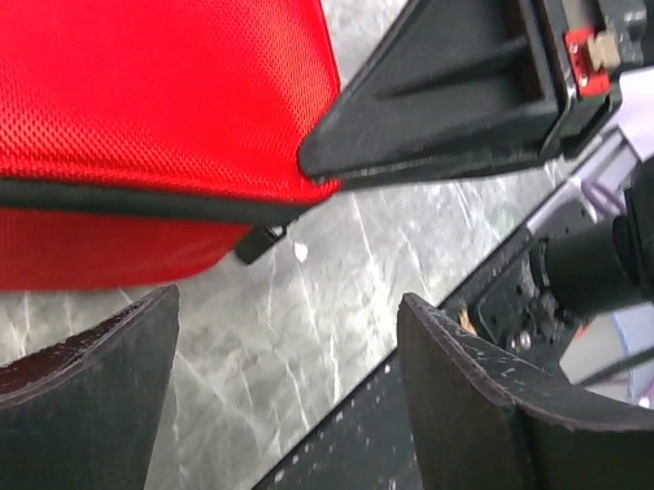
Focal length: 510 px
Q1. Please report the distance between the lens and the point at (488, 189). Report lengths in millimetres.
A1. About 391 mm

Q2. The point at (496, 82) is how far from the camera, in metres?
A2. About 0.163 m

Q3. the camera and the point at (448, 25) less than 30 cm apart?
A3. Yes

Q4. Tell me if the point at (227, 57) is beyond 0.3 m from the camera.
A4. No

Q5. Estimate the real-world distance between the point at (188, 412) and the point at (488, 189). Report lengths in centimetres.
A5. About 28.0 cm

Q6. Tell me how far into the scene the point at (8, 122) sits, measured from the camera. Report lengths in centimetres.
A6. About 11.1 cm

